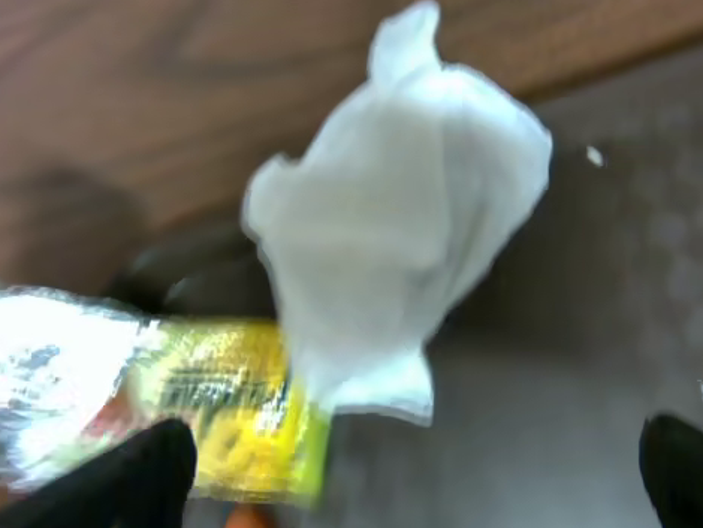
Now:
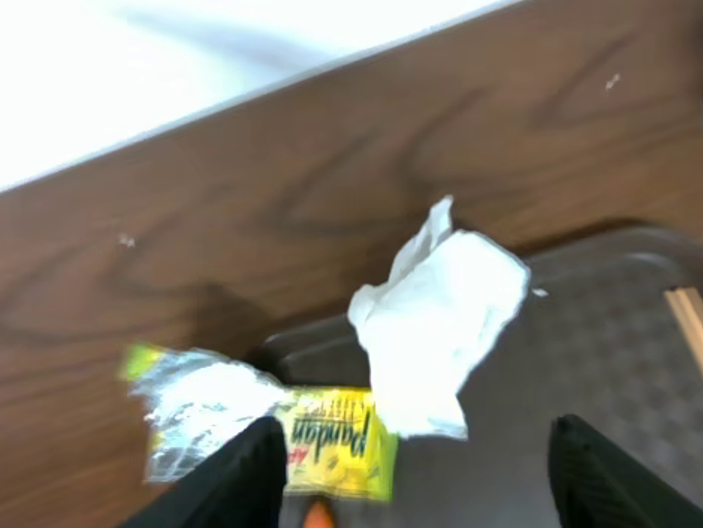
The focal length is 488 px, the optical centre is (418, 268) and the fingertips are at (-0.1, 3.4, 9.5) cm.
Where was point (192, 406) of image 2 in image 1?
out of view
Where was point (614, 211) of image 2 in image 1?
out of view
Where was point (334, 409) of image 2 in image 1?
[236, 359]
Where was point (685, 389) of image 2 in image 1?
out of view
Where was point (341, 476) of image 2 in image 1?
[246, 460]
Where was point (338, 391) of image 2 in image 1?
[243, 328]
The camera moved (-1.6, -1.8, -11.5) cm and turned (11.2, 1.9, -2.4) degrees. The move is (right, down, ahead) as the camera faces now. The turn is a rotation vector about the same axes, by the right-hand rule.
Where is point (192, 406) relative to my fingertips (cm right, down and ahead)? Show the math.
Same point in image 1: out of view, so can't triangulate
Depth ≈ 24.8 cm
Right of the camera = (x - centre x) × depth / focal length = (192 - 418) × 24.8 / 488 = -11.5 cm
Down from the camera = (y - centre y) × depth / focal length = (406 - 268) × 24.8 / 488 = 7.0 cm
From the fingertips = (right, down, depth) - fingertips = (-11.5, 7.0, 24.8) - (-0.1, 3.4, 9.5) = (-11.4, 3.6, 15.3) cm
Between the fingers? no
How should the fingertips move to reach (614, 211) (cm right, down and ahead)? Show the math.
Same point in image 1: out of view, so can't triangulate
Depth ≈ 30.9 cm
Right of the camera = (x - centre x) × depth / focal length = (614 - 418) × 30.9 / 488 = 12.4 cm
Down from the camera = (y - centre y) × depth / focal length = (211 - 268) × 30.9 / 488 = -3.6 cm
From the fingertips = (right, down, depth) - fingertips = (12.4, -3.6, 30.9) - (-0.1, 3.4, 9.5) = (12.5, -7.0, 21.4) cm
Between the fingers? no
